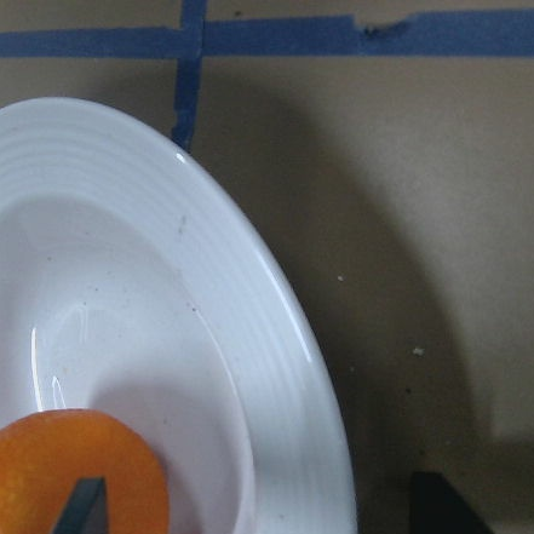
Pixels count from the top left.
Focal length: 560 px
After flipping this image so left swaps with right, is the white round plate at (89, 273) on the right or left?
Answer:
right
If this photo were printed on thin paper and viewed from the back against a light, which side would the white round plate at (89, 273) be on, right or left?
Answer:
right
A stop to keep the orange at (3, 499) from being shoved away by the gripper should go on which side of the orange at (3, 499), left or right, in the camera's view?
Answer:
left
